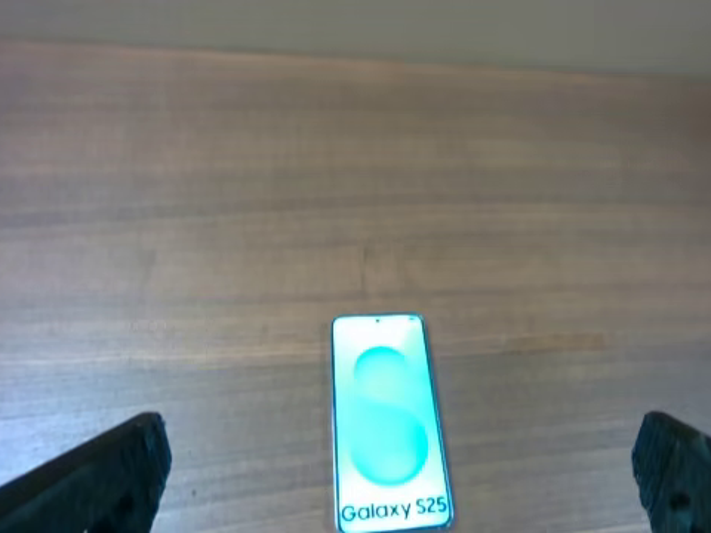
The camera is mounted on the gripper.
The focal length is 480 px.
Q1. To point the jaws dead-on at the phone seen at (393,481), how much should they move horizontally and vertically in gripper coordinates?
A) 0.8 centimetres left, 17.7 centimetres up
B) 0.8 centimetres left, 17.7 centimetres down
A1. B

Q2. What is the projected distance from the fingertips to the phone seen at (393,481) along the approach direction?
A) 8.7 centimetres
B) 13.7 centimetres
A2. B

